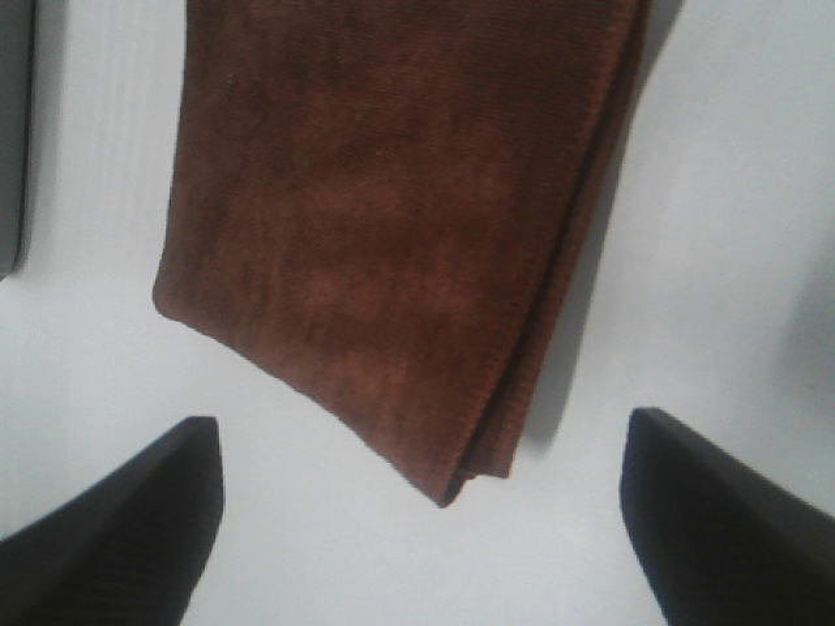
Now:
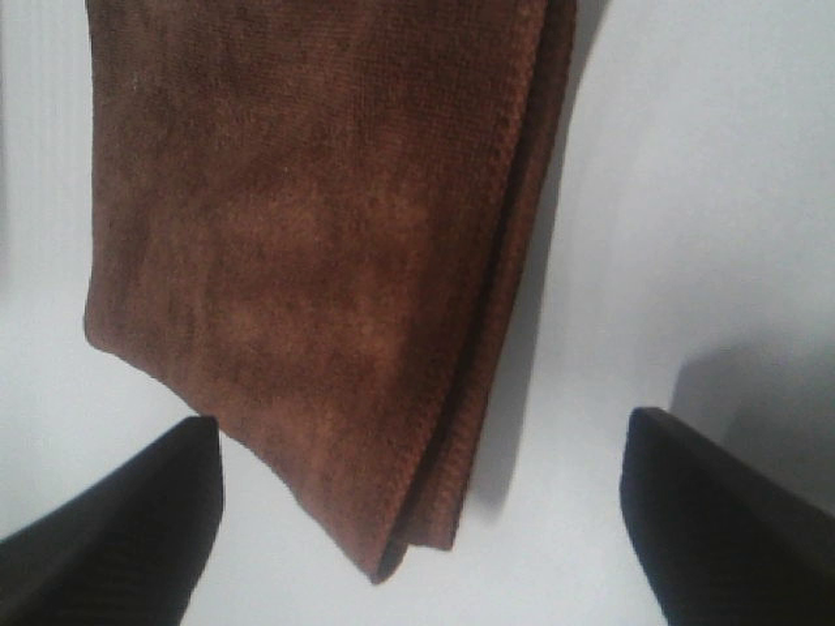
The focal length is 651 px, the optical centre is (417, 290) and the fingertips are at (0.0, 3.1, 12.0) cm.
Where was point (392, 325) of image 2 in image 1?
[470, 284]
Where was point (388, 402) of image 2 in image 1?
[462, 349]
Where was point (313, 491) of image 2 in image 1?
[385, 430]
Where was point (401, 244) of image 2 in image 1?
[483, 215]
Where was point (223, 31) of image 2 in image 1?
[328, 36]
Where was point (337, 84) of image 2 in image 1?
[437, 82]
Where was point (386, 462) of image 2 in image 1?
[459, 400]
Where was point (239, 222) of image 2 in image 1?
[324, 200]
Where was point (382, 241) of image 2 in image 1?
[465, 214]
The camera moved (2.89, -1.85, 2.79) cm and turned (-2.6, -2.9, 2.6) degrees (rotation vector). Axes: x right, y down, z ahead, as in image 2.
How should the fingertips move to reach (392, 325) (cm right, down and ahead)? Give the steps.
Match in image 1: (470, 284)
Lens distortion: small
Corrected for the turn = (470, 284) rotated by (2.6, 2.9, -2.6) degrees = (502, 251)
Shift in x = 502 - 392 = 110 px
Pixels from centre = 502 - 417 = 85 px
Depth = (focal length * move right - pixels from centre * move ahead) / shift = (651 * 2.89 - 85 * 2.79) / 110 = (1881.39 - 237.15) / 110 = 1644.24 / 110 = 14.9 cm
Right of the camera = (x - centre x) * depth / focal length = (392 - 417) * 14.9 / 651 = -0.6 cm
Down from the camera = (y - centre y) * depth / focal length = (325 - 290) * 14.9 / 651 = 0.8 cm
Offset = (right, down, depth) - fingertips = (-0.6, 0.8, 14.9) - (0.0, 3.1, 12.0) = (-0.6, -2.3, 2.9) cm
If I closed now, would that point be between the fingertips? no
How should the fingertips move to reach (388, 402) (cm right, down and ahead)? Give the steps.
Match in image 1: (462, 349)
Lens distortion: small
Corrected for the turn = (462, 349) rotated by (2.6, 2.9, -2.6) degrees = (497, 317)
Shift in x = 497 - 388 = 109 px
Pixels from centre = 497 - 417 = 80 px
Depth = (focal length * move right - pixels from centre * move ahead) / shift = (651 * 2.89 - 80 * 2.79) / 109 = (1881.39 - 223.2) / 109 = 1658.19 / 109 = 15.2 cm
Right of the camera = (x - centre x) * depth / focal length = (388 - 417) * 15.2 / 651 = -0.7 cm
Down from the camera = (y - centre y) * depth / focal length = (402 - 290) * 15.2 / 651 = 2.6 cm
Offset = (right, down, depth) - fingertips = (-0.7, 2.6, 15.2) - (0.0, 3.1, 12.0) = (-0.7, -0.5, 3.2) cm
If I closed now, would that point be between the fingertips? no
